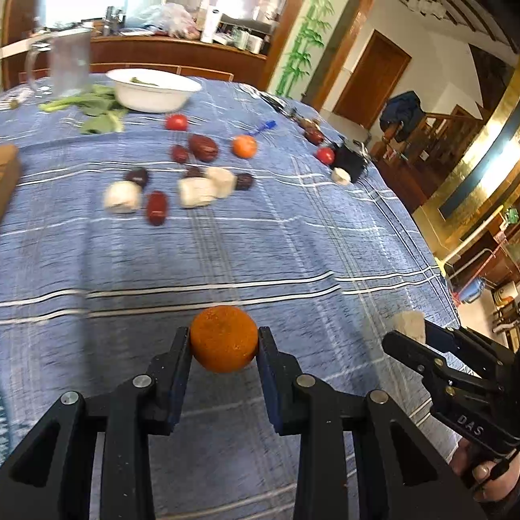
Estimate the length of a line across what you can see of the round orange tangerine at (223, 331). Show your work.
True size ~ 3.2 cm
Opposite edges: (222, 305), (225, 373)
Apparent size = sqrt((225 - 222)**2 + (373 - 305)**2) = 68 px
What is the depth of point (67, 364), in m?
0.123
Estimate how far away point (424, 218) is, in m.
1.627
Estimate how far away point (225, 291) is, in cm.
18.3
